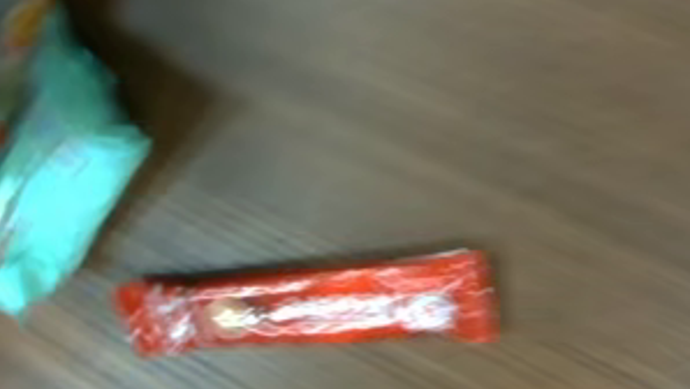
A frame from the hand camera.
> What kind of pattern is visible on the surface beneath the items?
A streaky wood grain pattern
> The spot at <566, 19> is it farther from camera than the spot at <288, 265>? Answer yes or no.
No.
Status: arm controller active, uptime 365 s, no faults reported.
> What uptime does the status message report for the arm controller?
The reported uptime is 365 s.
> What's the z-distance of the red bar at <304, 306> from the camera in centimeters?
28.5
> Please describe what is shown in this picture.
The picture is a blurry view of two wrapped items, one long and narrow and the other only partly in view, resting on a wooden-looking surface.
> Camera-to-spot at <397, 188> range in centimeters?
26.1
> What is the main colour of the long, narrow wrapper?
The long, narrow wrapper is mainly red.
